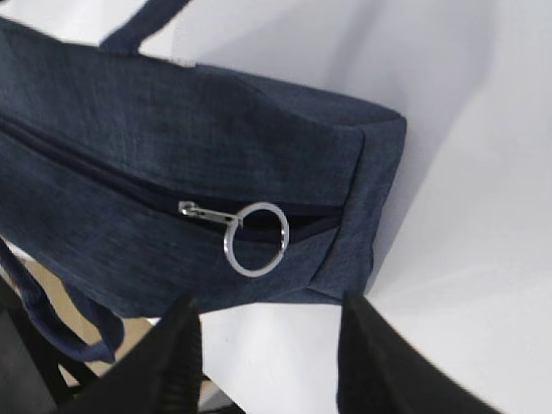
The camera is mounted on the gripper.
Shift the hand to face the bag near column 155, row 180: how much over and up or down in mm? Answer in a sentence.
Before approaching the bag near column 155, row 180, the arm must first move 42 mm left and 8 mm up.
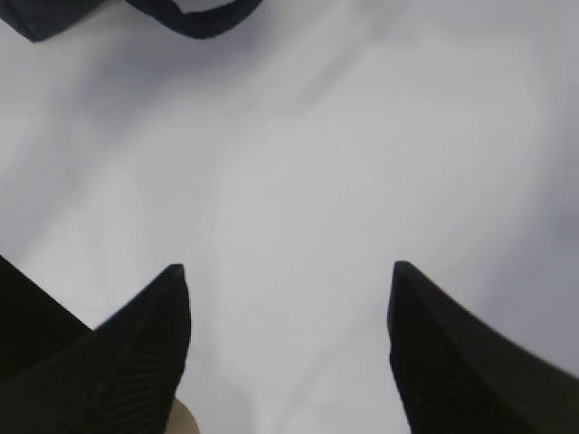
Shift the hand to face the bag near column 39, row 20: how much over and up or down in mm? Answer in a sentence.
Before approaching the bag near column 39, row 20, the arm must first move 149 mm left and 60 mm up.
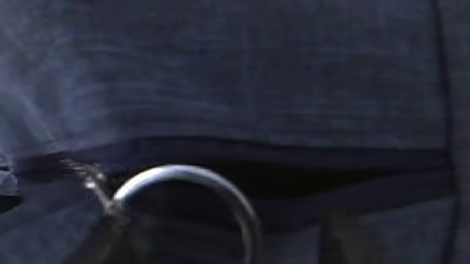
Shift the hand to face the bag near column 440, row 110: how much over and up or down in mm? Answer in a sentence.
Before approaching the bag near column 440, row 110, the arm must first move 51 mm right and 11 mm up.
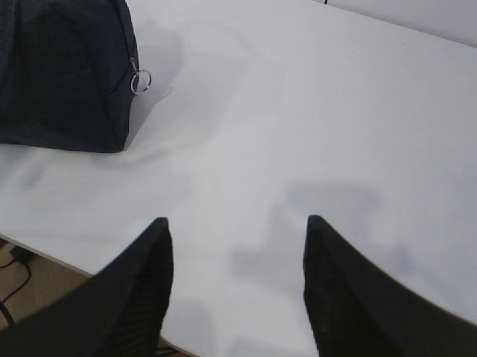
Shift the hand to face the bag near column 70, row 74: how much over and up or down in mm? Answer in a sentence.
Before approaching the bag near column 70, row 74, the arm must first move 149 mm left and 9 mm up.
